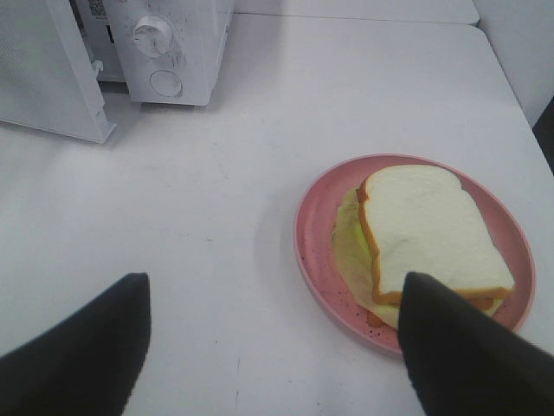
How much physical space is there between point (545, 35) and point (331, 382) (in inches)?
18.46

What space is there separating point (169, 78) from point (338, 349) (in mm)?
335

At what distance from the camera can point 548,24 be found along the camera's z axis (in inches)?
20.17

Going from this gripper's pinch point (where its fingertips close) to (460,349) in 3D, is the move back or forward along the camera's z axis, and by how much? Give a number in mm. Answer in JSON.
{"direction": "back", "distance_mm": 32}

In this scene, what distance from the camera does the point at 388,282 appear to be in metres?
0.338

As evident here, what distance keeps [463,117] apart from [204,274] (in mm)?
374

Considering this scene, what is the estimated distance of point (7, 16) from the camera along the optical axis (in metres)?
0.377

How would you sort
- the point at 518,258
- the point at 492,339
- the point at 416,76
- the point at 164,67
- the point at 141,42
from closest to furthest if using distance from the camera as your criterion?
the point at 492,339 < the point at 518,258 < the point at 141,42 < the point at 164,67 < the point at 416,76

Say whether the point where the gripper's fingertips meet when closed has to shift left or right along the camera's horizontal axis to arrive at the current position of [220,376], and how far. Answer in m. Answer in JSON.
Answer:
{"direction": "left", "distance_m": 0.044}

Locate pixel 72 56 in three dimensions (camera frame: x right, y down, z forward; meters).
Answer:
(-0.188, -0.124, 0.403)

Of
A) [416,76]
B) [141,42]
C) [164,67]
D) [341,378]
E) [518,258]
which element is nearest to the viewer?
[341,378]

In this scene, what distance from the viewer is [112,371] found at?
0.094m

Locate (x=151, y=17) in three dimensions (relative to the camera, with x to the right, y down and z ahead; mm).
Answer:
(-122, -171, 428)

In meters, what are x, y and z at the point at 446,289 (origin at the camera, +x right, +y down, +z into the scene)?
(0.042, 0.024, 0.106)

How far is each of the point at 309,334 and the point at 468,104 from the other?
376 mm

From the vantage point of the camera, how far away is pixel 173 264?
39.9 centimetres

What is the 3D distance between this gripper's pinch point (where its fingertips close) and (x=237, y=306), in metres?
0.266

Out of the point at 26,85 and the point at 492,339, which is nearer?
the point at 492,339

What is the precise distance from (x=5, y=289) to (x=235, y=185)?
8.97 inches

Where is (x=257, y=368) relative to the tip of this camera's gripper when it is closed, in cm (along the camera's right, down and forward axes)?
(-1.5, 10.8, 22.2)

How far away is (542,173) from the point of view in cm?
48.7

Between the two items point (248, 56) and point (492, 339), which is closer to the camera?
point (492, 339)

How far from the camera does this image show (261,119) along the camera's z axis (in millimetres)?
530

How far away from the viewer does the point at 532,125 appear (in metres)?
0.572

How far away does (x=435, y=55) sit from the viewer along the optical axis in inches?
24.72

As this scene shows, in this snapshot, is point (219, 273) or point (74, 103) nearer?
point (219, 273)

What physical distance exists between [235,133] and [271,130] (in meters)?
0.044
